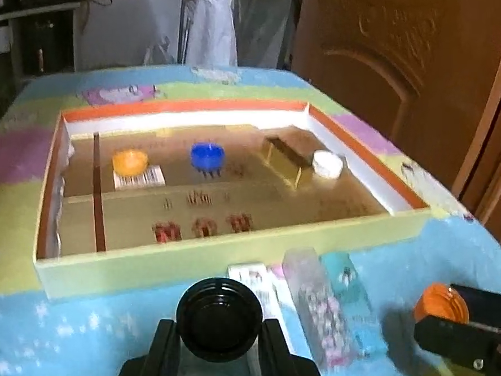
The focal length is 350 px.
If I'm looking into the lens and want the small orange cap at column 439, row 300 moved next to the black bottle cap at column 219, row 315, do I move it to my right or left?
Right.
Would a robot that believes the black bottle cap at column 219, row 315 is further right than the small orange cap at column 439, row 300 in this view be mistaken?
Yes.
